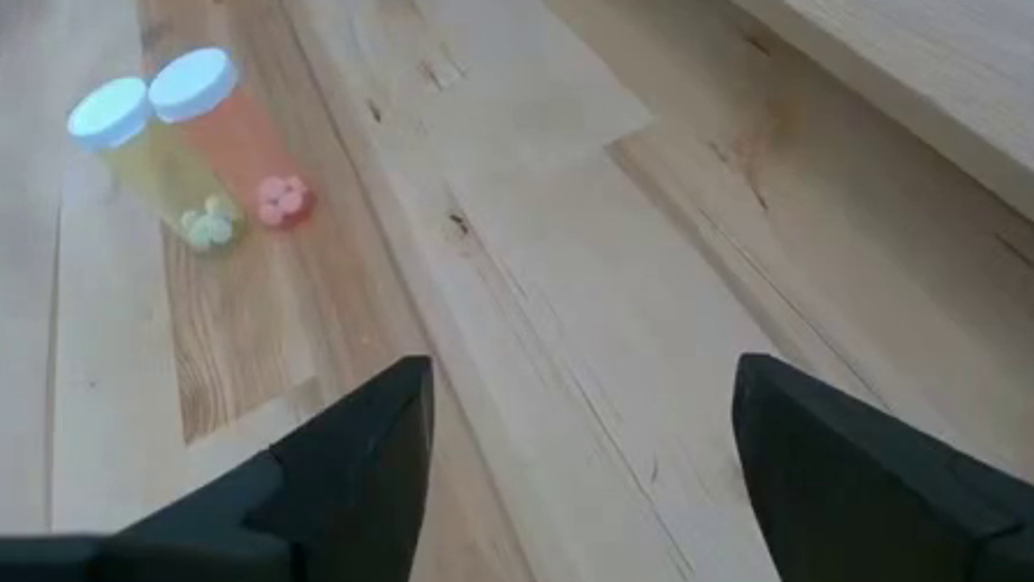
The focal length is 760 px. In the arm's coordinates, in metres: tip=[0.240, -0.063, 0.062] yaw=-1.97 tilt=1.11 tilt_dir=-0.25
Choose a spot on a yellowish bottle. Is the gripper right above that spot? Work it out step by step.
Yellowish bottle: pixel (135, 142)
Spot straight below the gripper: (668, 562)
Gap right in the picture ≈ -0.141 m
Gap up in the picture ≈ 0.123 m
Picture right, in the arm's axes = (cos(yaw), sin(yaw)) = (cos(-1.97), sin(-1.97)) = (-0.389, -0.921)
Picture up, in the arm's axes = (-sin(yaw), cos(yaw)) = (0.921, -0.389)
Move = gap right · picture right + gap up · picture up = -0.141 · (-0.389, -0.921) + 0.123 · (0.921, -0.389) = (0.168, 0.082) m
Goal = tip + move = (0.240, -0.063) + (0.168, 0.082) = (0.408, 0.019) m
Length of the move = √(0.168² + 0.082²) = 0.187 m
Lined up (within 0.02 m)? 0.187 ≥ 0.02, so no
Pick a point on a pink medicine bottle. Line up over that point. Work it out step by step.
Pink medicine bottle: pixel (202, 103)
Spot straight below the gripper: (668, 562)
Gap right in the picture ≈ -0.113 m
Gap up in the picture ≈ 0.123 m
Picture right, in the arm's axes = (cos(yaw), sin(yaw)) = (cos(-1.97), sin(-1.97)) = (-0.389, -0.921)
Picture up, in the arm's axes = (-sin(yaw), cos(yaw)) = (0.921, -0.389)
Move = gap right · picture right + gap up · picture up = -0.113 · (-0.389, -0.921) + 0.123 · (0.921, -0.389) = (0.157, 0.056) m
Goal = tip + move = (0.240, -0.063) + (0.157, 0.056) = (0.397, -0.007) m
Length of the move = √(0.157² + 0.056²) = 0.167 m
Lined up before the move (within 0.02 m)? 0.167 ≥ 0.02, so no
